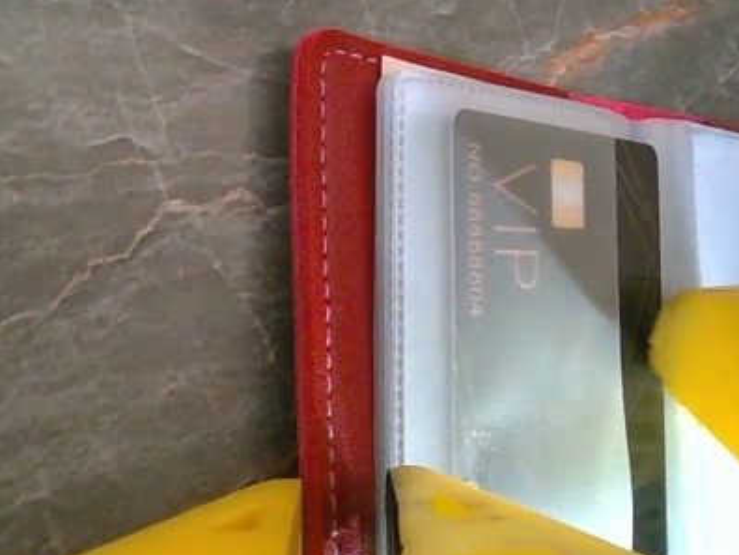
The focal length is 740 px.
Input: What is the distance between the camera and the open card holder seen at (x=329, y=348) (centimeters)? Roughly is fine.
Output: Around 10 centimeters.
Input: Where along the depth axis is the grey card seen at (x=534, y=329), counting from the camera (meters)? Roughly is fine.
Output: The depth is 0.11 meters.
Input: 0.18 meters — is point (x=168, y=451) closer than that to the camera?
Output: Yes.
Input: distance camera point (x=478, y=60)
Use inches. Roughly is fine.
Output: About 5 inches from the camera.
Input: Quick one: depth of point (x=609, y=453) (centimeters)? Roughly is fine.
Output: Roughly 12 centimeters.
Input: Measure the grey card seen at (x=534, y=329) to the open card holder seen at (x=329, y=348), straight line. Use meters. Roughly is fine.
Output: ~0.04 meters
